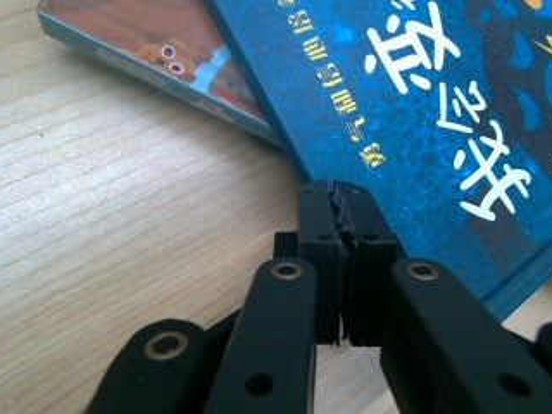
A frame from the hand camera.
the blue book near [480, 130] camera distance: 118 millimeters
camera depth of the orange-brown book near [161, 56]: 107 millimeters
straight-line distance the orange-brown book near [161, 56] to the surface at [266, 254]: 69 millimeters
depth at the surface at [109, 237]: 114 millimeters
